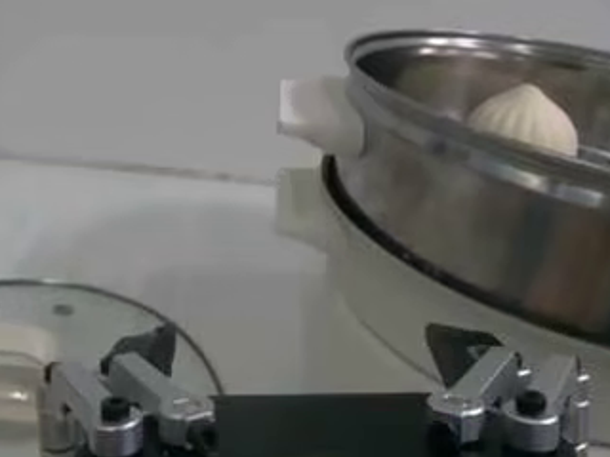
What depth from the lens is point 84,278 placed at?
499 mm

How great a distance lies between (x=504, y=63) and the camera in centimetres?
46.5

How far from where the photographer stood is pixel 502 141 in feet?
0.818

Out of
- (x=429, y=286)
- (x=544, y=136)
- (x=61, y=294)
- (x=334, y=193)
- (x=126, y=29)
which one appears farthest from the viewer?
(x=126, y=29)

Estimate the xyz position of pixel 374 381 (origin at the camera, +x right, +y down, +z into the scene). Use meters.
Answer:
(0.036, 0.081, 0.340)

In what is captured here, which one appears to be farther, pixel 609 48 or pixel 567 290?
pixel 609 48

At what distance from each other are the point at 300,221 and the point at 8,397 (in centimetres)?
18.6

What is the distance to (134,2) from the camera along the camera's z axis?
604 mm

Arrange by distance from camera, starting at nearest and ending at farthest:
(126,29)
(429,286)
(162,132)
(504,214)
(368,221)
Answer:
(504,214), (429,286), (368,221), (126,29), (162,132)

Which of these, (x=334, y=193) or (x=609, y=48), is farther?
(x=609, y=48)

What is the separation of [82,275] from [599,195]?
0.397 meters

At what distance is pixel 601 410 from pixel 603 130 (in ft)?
0.845

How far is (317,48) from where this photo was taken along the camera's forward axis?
0.637 meters

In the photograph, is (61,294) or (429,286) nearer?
(429,286)

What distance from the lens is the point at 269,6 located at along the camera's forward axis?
613 mm

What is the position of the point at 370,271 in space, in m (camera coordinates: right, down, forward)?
(0.033, 0.021, 0.322)

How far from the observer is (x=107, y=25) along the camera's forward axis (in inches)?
24.14

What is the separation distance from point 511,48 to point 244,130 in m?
0.306

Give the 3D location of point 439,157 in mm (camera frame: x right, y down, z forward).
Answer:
(57, -31, 270)

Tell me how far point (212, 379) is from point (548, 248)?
0.793 feet

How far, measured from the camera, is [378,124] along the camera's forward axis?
30.0 cm

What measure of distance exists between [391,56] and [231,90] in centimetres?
27.2

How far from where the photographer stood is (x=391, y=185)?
11.80 inches
